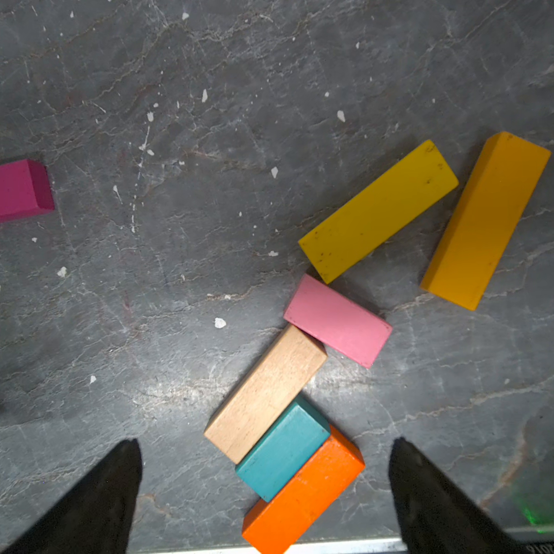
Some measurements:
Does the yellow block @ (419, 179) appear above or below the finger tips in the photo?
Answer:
Above.
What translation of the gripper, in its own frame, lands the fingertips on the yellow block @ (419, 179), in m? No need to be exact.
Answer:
right: 0.08; up: 0.06; forward: 0.12
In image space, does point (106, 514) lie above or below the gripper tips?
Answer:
Below.
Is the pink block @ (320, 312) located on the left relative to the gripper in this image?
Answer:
No.
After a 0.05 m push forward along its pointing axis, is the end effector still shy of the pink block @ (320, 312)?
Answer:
Yes.
